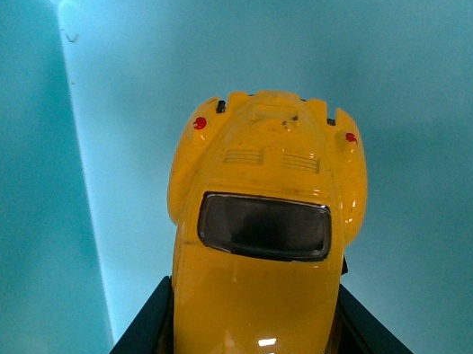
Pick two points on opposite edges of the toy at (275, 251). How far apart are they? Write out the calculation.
Physical span ≈ 3.5 cm
Endpoints: (174, 251), (343, 251)
Apparent span = 343 − 174 = 169 px
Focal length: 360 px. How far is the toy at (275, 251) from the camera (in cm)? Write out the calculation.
Distance from the camera = focal length × physical span ÷ apparent span = 360 × 3.5 ÷ 169 = 7.5 cm
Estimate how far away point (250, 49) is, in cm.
16.6
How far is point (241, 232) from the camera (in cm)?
7.2
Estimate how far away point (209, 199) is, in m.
0.07
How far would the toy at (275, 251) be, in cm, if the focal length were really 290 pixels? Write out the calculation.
Distance from the camera = focal length × physical span ÷ apparent span = 290 × 3.5 ÷ 169 = 6.0 cm
